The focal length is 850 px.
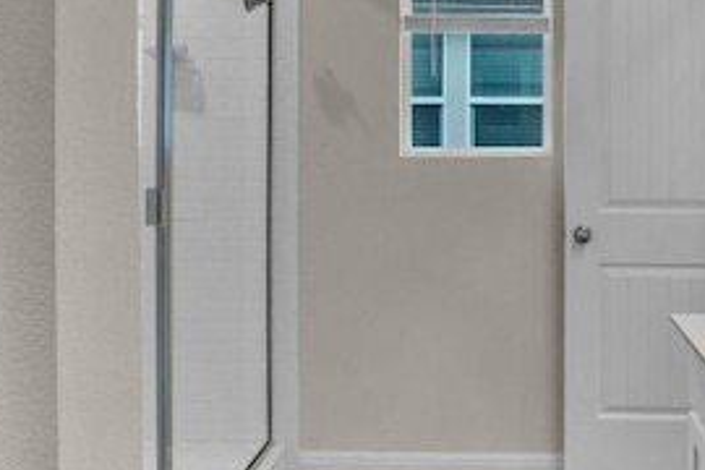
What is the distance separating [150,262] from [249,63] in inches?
36.9

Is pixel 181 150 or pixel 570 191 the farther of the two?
pixel 570 191

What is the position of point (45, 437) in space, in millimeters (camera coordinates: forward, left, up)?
(1282, 397, -261)

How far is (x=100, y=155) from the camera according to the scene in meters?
1.31

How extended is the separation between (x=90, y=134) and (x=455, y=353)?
2.26m

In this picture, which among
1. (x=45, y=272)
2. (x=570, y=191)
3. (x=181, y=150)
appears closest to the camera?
(x=45, y=272)

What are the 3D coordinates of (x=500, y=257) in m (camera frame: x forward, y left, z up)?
(3.24, -0.57, -0.08)

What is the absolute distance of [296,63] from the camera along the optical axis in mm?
3242

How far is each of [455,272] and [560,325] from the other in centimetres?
44

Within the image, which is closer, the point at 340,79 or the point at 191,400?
the point at 191,400

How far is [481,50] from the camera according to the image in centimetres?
321

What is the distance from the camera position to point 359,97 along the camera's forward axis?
3.24 m

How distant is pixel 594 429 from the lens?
10.2 ft

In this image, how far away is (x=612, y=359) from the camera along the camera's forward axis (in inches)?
121

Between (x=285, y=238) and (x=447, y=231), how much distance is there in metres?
0.61

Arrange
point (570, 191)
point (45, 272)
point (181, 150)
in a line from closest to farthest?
point (45, 272), point (181, 150), point (570, 191)

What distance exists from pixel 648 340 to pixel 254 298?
1.42m

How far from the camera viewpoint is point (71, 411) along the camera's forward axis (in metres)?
1.29

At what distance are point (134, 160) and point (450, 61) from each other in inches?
80.3

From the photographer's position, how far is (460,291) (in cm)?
328

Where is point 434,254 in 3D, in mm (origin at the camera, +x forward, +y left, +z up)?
(3283, -323, -70)

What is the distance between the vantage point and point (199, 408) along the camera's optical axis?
276 cm

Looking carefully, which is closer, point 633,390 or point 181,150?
point 181,150
